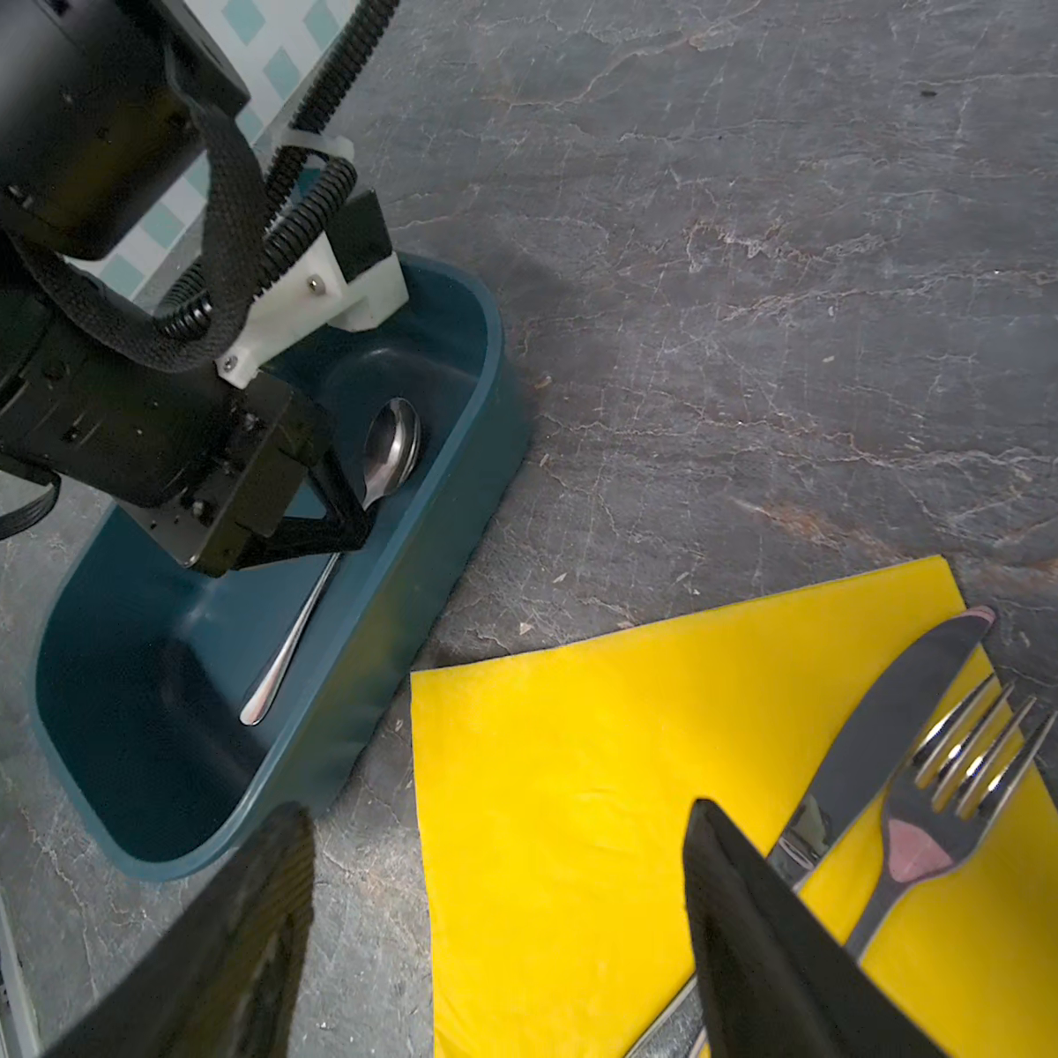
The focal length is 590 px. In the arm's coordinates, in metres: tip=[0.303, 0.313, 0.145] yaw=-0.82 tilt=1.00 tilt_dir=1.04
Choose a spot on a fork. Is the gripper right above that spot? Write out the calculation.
Fork: pixel (936, 817)
Spot straight below the gripper: (643, 834)
Gap right in the picture: about 0.086 m
Gap up in the picture: about 0.004 m
Picture right, in the arm's axes = (cos(yaw), sin(yaw)) = (cos(-0.82), sin(-0.82)) = (0.682, -0.731)
Picture up, in the arm's axes = (-sin(yaw), cos(yaw)) = (0.731, 0.682)
Move = gap right * picture right + gap up * picture up = 0.086 * (0.682, -0.731) + 0.004 * (0.731, 0.682) = (0.062, -0.060) m
Goal = tip + move = (0.303, 0.313) + (0.062, -0.060) = (0.365, 0.253) m
Distance to move = sqrt(0.062^2 + (-0.060)^2) = 0.086 m
Lined up (within 0.02 m)? 0.086 >= 0.02, so no
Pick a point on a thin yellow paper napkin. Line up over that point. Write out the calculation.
Thin yellow paper napkin: pixel (572, 743)
Spot straight below the gripper: (643, 834)
Gap right in the picture: about -0.023 m
Gap up in the picture: about 0.028 m
Picture right, in the arm's axes = (cos(yaw), sin(yaw)) = (cos(-0.82), sin(-0.82)) = (0.682, -0.731)
Picture up, in the arm's axes = (-sin(yaw), cos(yaw)) = (0.731, 0.682)
Move = gap right * picture right + gap up * picture up = -0.023 * (0.682, -0.731) + 0.028 * (0.731, 0.682) = (0.005, 0.036) m
Goal = tip + move = (0.303, 0.313) + (0.005, 0.036) = (0.308, 0.349) m
Distance to move = sqrt(0.005^2 + 0.036^2) = 0.036 m
Lined up to begin with (within 0.02 m)? 0.036 >= 0.02, so no
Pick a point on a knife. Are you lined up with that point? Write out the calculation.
Knife: pixel (890, 718)
Spot straight below the gripper: (643, 834)
Gap right in the picture: about 0.081 m
Gap up in the picture: about 0.030 m
Picture right, in the arm's axes = (cos(yaw), sin(yaw)) = (cos(-0.82), sin(-0.82)) = (0.682, -0.731)
Picture up, in the arm's axes = (-sin(yaw), cos(yaw)) = (0.731, 0.682)
Move = gap right * picture right + gap up * picture up = 0.081 * (0.682, -0.731) + 0.030 * (0.731, 0.682) = (0.077, -0.039) m
Goal = tip + move = (0.303, 0.313) + (0.077, -0.039) = (0.380, 0.274) m
Distance to move = sqrt(0.077^2 + (-0.039)^2) = 0.086 m
Lined up (within 0.02 m)? 0.086 >= 0.02, so no
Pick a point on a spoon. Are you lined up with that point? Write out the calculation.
Spoon: pixel (396, 431)
Spot straight below the gripper: (643, 834)
Gap right in the picture: about -0.101 m
Gap up in the picture: about 0.169 m
Picture right, in the arm's axes = (cos(yaw), sin(yaw)) = (cos(-0.82), sin(-0.82)) = (0.682, -0.731)
Picture up, in the arm's axes = (-sin(yaw), cos(yaw)) = (0.731, 0.682)
Move = gap right * picture right + gap up * picture up = -0.101 * (0.682, -0.731) + 0.169 * (0.731, 0.682) = (0.055, 0.189) m
Goal = tip + move = (0.303, 0.313) + (0.055, 0.189) = (0.358, 0.502) m
Distance to move = sqrt(0.055^2 + 0.189^2) = 0.197 m
Lined up (within 0.02 m)? 0.197 >= 0.02, so no
